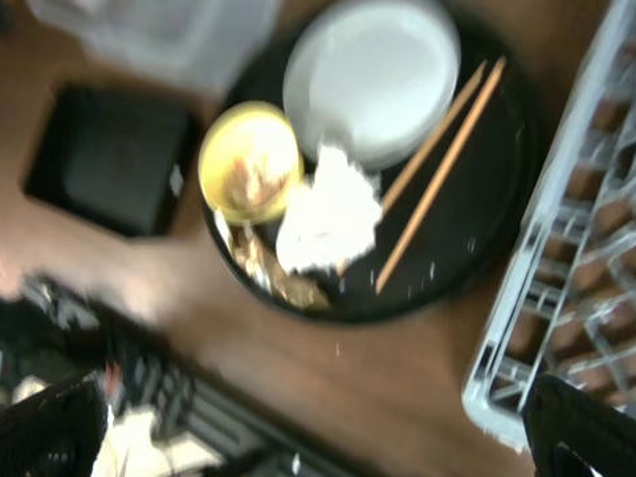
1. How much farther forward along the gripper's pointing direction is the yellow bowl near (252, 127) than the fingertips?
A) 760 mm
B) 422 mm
B) 422 mm
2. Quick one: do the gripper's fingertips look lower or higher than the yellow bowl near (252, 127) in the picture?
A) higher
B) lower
B) lower
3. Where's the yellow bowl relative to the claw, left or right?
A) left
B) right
A) left
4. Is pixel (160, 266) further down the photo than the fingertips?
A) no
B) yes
A) no
